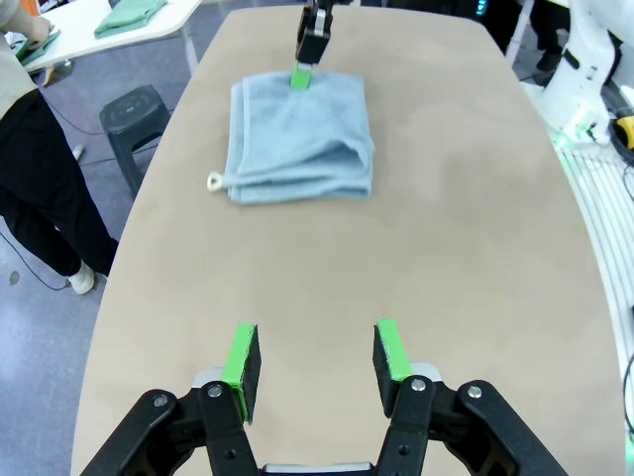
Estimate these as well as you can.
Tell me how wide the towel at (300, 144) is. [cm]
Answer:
16.8 centimetres, roughly.
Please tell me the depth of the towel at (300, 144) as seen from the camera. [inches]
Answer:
15.7 inches.
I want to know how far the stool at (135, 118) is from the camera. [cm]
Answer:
It's roughly 121.8 centimetres from the lens.
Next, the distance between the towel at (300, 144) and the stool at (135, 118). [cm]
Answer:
Roughly 113.0 centimetres.
